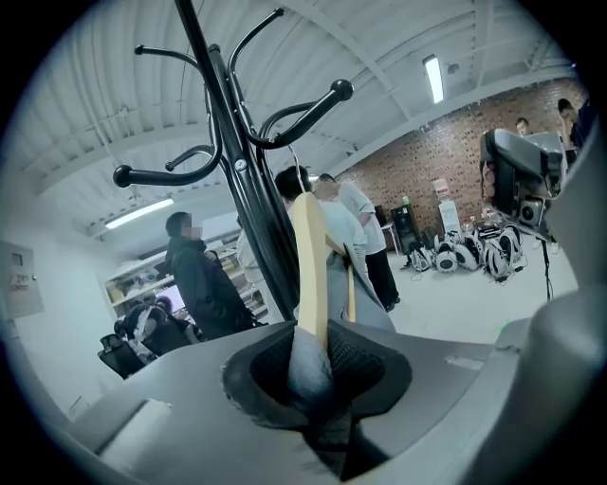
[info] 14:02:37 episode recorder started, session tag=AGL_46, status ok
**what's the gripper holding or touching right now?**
it seems to be holding a light wooden clothes hanger.

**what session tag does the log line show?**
the session tag is AGL_46.

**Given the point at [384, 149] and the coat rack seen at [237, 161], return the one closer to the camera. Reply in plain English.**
Going with the coat rack seen at [237, 161].

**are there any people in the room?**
yes, several people are standing around in the background.

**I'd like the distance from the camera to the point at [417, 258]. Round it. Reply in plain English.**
Maybe 1.8 m.

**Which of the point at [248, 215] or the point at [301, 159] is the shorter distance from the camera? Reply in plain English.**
Pretty sure it's the point at [248, 215].

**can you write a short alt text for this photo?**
a fisheye view from a gripper with a wooden hanger in front of a black coat rack, with people and equipment in the room behind.

